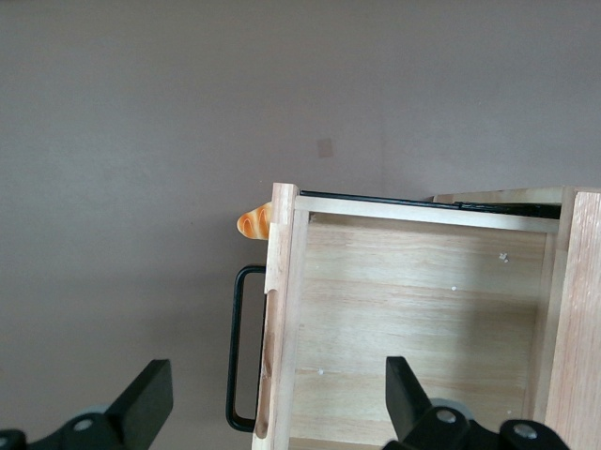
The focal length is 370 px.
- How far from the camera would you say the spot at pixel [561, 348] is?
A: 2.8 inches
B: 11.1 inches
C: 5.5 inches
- B
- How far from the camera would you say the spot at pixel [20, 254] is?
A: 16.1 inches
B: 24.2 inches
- B
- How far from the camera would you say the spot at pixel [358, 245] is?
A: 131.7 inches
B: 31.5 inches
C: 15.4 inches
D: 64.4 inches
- C
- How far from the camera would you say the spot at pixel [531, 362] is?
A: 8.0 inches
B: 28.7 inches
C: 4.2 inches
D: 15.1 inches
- D
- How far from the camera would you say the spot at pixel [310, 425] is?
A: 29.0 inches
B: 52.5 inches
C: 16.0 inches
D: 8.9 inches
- C
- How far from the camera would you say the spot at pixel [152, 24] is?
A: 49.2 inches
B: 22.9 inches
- B
